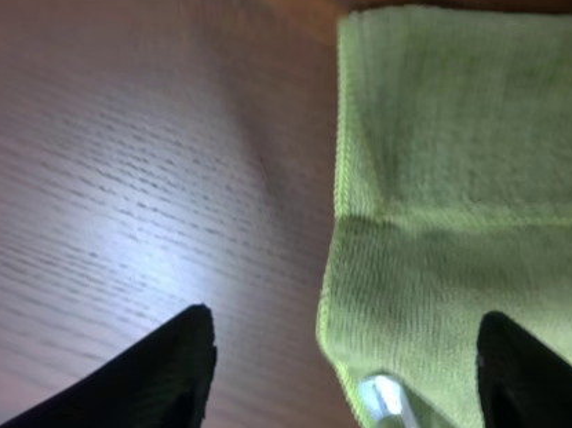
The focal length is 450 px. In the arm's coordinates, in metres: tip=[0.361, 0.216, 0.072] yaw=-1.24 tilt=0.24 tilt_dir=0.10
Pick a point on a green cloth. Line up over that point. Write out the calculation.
Green cloth: at (564, 142)
Going straight down, the gripper lands at: (334, 240)
Offset right in the picture ≈ 0.079 m
Offset up in the picture ≈ 0.036 m
Picture right, in the arm's axes = (cos(yaw), sin(yaw)) = (cos(-1.24), sin(-1.24)) = (0.325, -0.946)
Picture up, in the arm's axes = (-sin(yaw), cos(yaw)) = (0.946, 0.325)
Move = offset right * picture right + offset up * picture up = 0.079 * (0.325, -0.946) + 0.036 * (0.946, 0.325) = (0.060, -0.063) m
Target = tip + move = (0.361, 0.216) + (0.060, -0.063) = (0.421, 0.153) m
Length of the move = sqrt(0.060^2 + (-0.063)^2) = 0.087 m
Already lined up (within 0.02 m)? 0.087 >= 0.02, so no
